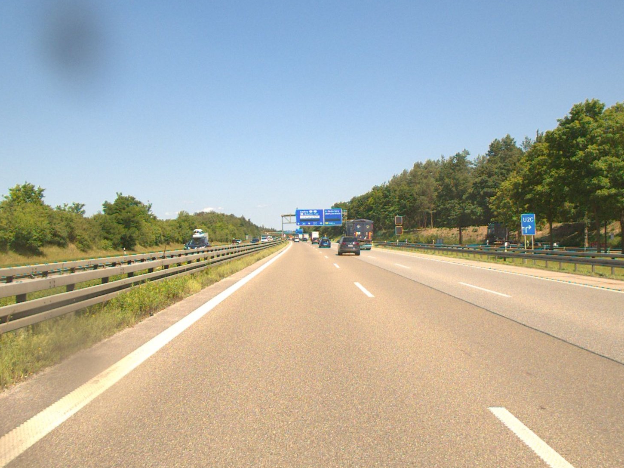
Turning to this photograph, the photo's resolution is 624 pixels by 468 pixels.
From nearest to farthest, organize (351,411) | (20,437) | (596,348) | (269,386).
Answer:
(20,437)
(351,411)
(269,386)
(596,348)

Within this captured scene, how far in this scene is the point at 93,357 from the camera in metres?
8.76

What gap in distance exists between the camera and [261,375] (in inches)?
298

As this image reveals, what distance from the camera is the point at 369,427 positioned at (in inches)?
221

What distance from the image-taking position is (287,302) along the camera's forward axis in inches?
633

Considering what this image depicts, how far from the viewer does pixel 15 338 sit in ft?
27.0

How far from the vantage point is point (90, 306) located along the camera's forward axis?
12278 mm

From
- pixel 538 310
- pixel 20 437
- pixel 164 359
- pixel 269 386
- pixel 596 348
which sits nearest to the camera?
pixel 20 437

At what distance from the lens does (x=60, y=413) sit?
597 centimetres

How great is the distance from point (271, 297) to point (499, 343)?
27.4 feet

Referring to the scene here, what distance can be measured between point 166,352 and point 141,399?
275 cm

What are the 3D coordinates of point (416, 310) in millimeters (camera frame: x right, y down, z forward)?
(2186, 1528, 14524)

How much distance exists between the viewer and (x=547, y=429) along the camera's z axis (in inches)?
218

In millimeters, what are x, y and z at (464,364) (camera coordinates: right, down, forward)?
(1836, 1495, 8318)

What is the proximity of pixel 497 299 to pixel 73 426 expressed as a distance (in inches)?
529

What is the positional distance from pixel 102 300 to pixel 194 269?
996 centimetres

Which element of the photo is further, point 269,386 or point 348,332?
point 348,332

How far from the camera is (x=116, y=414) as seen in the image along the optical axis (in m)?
5.94

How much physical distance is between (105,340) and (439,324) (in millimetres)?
5694

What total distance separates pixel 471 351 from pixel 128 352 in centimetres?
455

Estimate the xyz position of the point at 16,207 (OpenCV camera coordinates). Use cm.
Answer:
(-3315, -288, 7854)

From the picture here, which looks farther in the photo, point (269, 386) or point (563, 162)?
point (563, 162)

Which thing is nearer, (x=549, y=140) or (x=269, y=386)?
(x=269, y=386)
